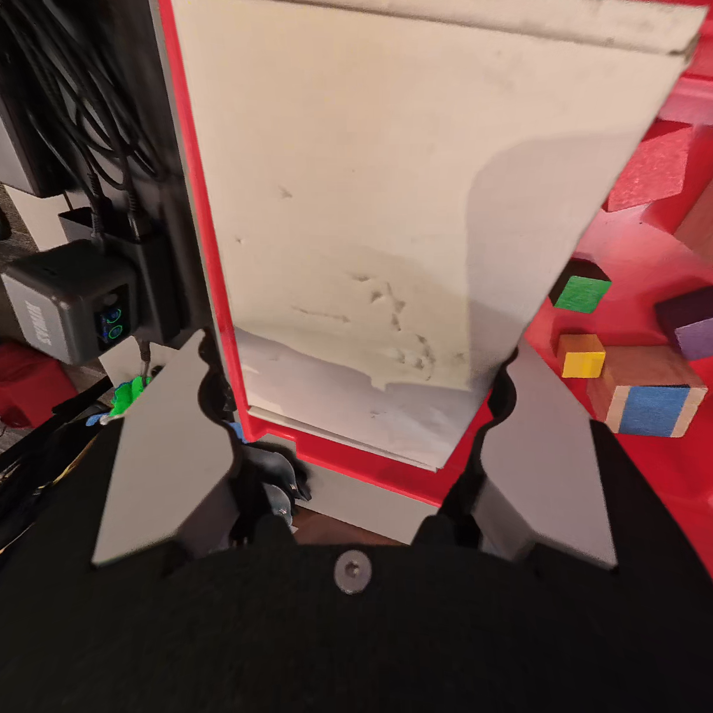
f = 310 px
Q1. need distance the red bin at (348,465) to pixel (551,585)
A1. 14.8 cm

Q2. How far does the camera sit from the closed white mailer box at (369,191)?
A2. 8.5 cm

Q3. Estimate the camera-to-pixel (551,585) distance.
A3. 5.1 cm

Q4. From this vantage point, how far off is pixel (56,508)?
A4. 6.3 cm

